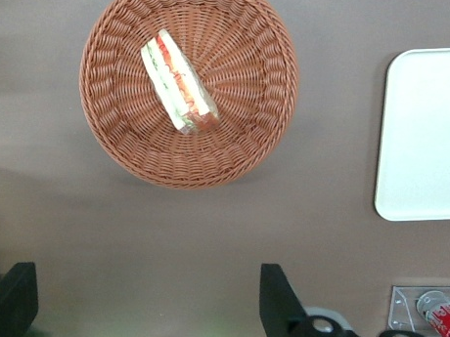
- For this photo, is the round reddish-brown wicker basket located at column 108, row 133 or the sandwich located at column 178, row 83 closer to the camera? Return JSON.
- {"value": "sandwich"}
- How wide do my fingers need to spread to hold the sandwich located at column 178, row 83 (inches)? Return JSON.
- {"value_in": 2.2}
- Please tell me the depth of the cream-beige tray located at column 442, row 133 as seen from the camera. Give it in inches. Return JSON.
- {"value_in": 22.3}
